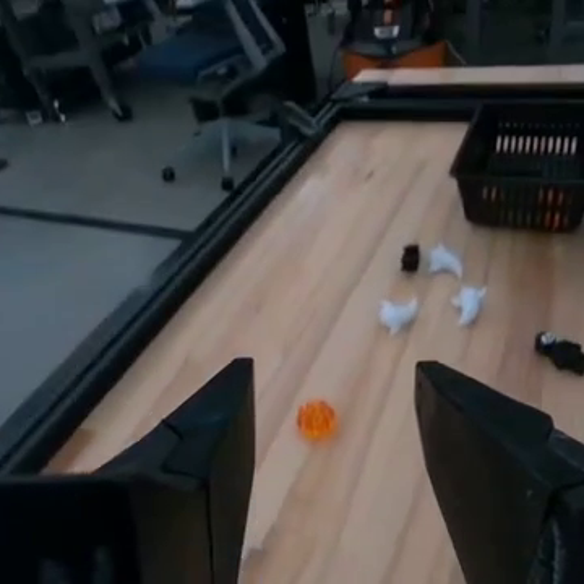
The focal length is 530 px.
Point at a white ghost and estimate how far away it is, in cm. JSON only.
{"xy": [396, 313], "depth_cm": 37.0}
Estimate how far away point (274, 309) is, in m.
0.409
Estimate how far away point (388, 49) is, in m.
2.219
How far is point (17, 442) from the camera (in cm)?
32.5
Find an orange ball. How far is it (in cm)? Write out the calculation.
Pixel: (317, 416)
Opposite edges: (317, 399), (317, 440)
Apparent size = 440 − 399 = 41 px
Physical size ≈ 2.4 cm
Distance = focal length × physical size / apparent size = 530 × 2.4 / 41 = 31.0 cm
